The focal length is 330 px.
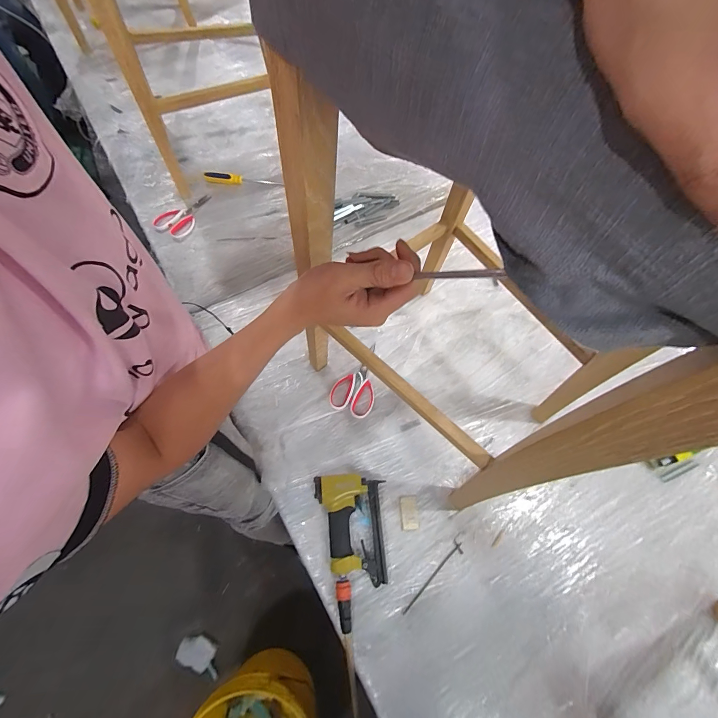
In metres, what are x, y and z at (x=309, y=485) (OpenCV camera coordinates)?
(-0.103, 0.262, 0.688)

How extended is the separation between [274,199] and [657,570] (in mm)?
1264

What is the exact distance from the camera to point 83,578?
1.105 metres

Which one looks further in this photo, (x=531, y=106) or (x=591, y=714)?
(x=591, y=714)

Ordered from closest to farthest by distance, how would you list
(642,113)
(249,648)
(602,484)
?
(642,113)
(602,484)
(249,648)

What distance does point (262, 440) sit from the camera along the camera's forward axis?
2.301 ft

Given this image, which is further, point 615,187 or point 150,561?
point 150,561

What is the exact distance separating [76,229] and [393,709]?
31.19 inches

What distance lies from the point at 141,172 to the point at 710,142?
50.92 inches

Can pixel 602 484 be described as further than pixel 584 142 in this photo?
Yes

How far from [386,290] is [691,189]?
0.639ft

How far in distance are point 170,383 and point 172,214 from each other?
2.644ft

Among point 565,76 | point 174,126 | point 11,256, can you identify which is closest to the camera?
point 565,76

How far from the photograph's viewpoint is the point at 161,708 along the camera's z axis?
3.346 feet

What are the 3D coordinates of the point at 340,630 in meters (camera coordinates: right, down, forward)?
(-0.033, 0.476, 0.588)

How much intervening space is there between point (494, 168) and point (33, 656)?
5.506ft

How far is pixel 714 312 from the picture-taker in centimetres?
15.5

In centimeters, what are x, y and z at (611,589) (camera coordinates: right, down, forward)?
(48.0, 43.8, 64.2)

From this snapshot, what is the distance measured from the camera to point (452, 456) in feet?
2.379

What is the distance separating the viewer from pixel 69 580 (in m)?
1.098

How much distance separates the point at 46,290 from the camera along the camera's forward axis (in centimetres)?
18.5

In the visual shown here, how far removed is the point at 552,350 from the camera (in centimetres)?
83.9

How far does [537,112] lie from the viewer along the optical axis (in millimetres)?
144
